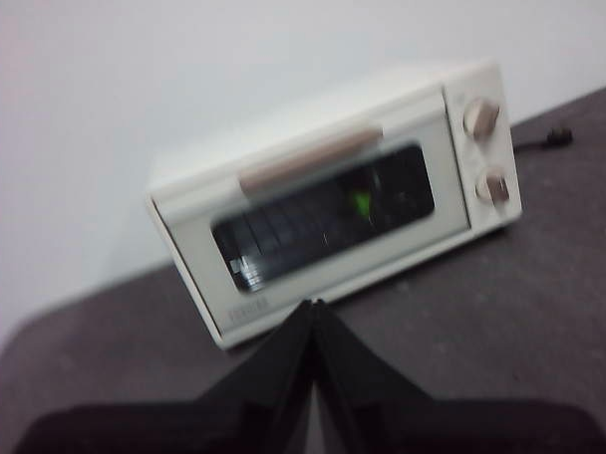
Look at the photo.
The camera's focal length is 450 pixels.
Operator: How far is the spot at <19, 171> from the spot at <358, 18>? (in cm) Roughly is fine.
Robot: approximately 59 centimeters
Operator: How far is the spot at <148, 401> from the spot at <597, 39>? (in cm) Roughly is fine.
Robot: approximately 98 centimeters
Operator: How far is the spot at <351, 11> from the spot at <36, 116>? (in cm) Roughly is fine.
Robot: approximately 51 centimeters
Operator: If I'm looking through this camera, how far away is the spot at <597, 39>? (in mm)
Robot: approximately 857 millimeters
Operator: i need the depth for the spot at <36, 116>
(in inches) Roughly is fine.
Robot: approximately 27 inches
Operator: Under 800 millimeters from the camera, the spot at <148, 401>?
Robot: yes
